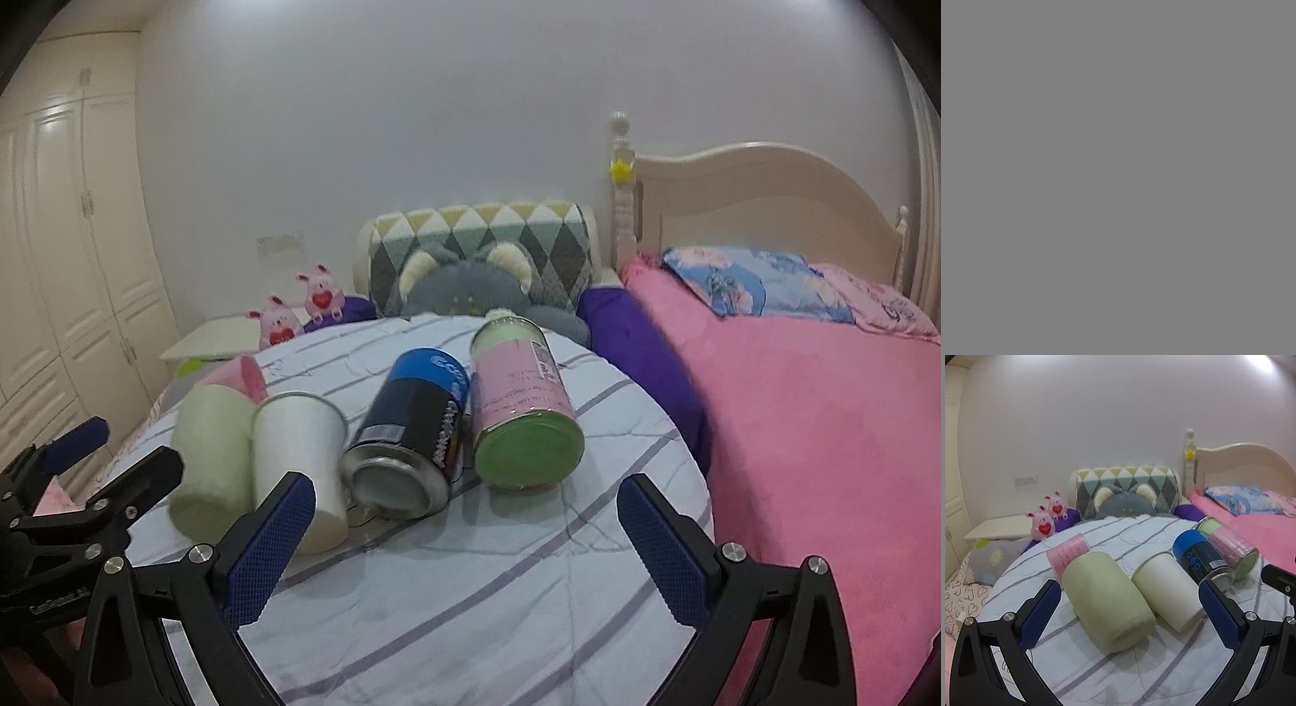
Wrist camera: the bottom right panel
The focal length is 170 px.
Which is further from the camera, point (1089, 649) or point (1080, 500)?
point (1080, 500)

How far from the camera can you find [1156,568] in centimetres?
18.6

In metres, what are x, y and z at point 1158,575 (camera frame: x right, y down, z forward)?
(0.042, 0.051, 0.179)

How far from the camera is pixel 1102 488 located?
3.148 ft

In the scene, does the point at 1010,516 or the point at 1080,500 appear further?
the point at 1010,516

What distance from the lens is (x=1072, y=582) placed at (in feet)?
0.56

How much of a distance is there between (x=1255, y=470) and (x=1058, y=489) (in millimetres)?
1701

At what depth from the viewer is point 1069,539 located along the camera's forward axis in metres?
0.27

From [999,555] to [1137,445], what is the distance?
1163mm

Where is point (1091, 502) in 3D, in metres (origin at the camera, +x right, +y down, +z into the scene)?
(-0.183, -0.174, 1.013)

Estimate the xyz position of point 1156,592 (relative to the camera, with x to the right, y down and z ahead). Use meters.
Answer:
(0.038, 0.067, 0.169)

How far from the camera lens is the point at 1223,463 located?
105.6 cm

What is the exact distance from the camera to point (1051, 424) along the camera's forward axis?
0.97 m

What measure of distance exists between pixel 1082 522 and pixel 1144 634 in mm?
783

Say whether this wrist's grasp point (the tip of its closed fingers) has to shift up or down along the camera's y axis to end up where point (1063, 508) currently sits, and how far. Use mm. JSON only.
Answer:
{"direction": "up", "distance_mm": 156}

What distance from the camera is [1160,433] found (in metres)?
1.02

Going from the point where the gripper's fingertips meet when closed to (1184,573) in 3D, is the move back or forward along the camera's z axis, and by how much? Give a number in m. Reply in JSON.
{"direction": "forward", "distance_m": 0.053}

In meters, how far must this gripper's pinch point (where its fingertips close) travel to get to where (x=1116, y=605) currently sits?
0.04

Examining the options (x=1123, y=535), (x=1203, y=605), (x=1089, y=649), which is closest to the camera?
(x=1203, y=605)

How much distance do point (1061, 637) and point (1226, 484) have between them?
56.62 inches

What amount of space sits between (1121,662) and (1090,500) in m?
0.95

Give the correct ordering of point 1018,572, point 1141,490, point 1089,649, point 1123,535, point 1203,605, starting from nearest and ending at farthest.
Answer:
point 1203,605 → point 1089,649 → point 1018,572 → point 1123,535 → point 1141,490

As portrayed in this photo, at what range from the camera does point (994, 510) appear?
4.191 feet

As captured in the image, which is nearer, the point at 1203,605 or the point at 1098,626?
the point at 1203,605

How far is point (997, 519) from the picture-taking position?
1.28 metres

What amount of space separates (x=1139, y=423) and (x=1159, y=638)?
121.1cm

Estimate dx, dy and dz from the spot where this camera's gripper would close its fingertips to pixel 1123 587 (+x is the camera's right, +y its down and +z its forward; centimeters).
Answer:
(-0.3, 2.1, 3.2)
